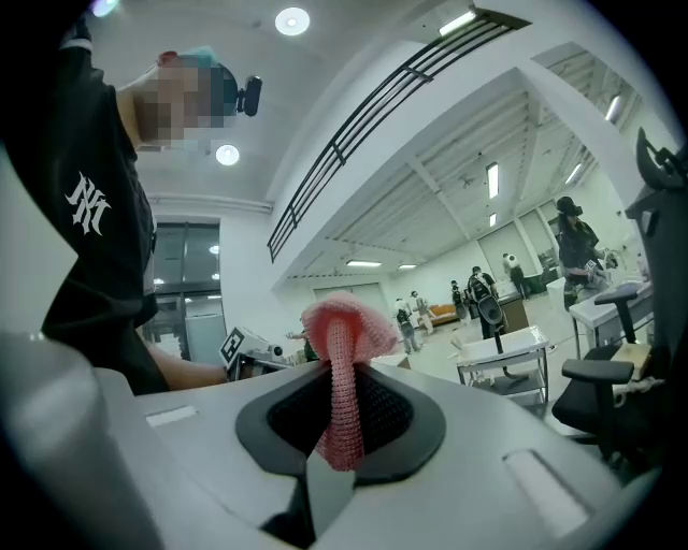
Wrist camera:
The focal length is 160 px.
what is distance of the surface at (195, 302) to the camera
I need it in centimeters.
about 312.6 cm

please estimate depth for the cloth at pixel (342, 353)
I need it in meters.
about 0.092 m

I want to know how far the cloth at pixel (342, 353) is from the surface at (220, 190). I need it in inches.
about 214.2 in

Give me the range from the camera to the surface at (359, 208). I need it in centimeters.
about 257.5 cm

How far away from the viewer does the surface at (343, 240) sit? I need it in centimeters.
about 343.4 cm

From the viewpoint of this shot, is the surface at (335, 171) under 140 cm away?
nope

